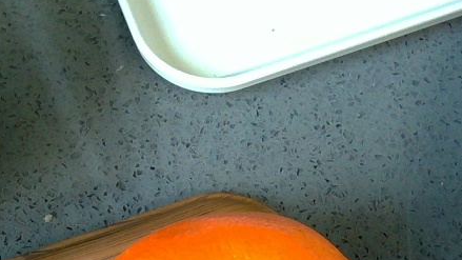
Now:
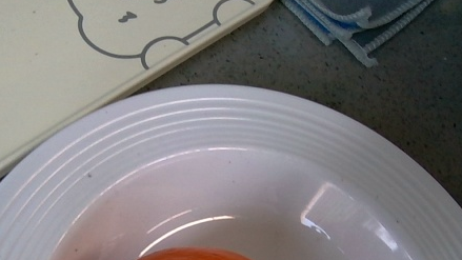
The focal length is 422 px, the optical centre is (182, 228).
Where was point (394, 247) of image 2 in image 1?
out of view
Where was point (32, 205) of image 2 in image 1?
out of view
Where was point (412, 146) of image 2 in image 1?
out of view
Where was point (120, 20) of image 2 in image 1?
out of view
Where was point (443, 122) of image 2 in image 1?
out of view
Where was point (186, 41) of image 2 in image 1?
out of view
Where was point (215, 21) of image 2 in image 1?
out of view
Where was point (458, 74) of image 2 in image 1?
out of view
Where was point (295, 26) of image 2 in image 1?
out of view
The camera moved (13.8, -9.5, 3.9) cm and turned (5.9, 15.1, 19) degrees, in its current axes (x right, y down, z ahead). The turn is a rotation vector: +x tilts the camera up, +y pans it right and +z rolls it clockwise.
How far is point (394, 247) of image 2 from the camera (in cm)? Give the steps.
Same point in image 1: out of view, so can't triangulate
Depth ~ 17.4 cm
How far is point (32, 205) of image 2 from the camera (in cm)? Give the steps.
Same point in image 1: out of view, so can't triangulate
Depth ~ 14.6 cm
